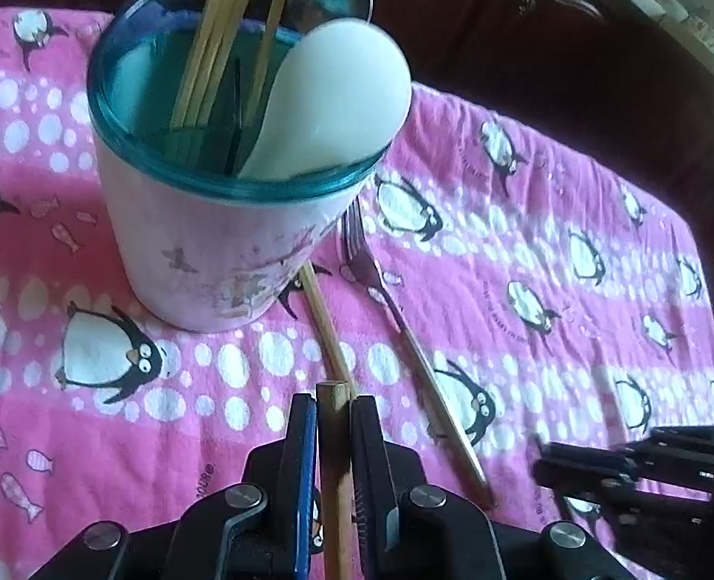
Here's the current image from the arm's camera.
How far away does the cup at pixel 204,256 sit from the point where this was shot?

The camera is 156 millimetres from the cup at pixel 204,256.

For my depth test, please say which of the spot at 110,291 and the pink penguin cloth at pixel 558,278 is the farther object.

The pink penguin cloth at pixel 558,278 is further.

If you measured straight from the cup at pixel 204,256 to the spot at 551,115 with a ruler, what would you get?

That's roughly 1187 millimetres.

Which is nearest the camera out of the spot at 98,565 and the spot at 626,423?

It looks like the spot at 98,565 is nearer.

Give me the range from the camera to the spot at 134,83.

The camera is 159 millimetres from the spot at 134,83.

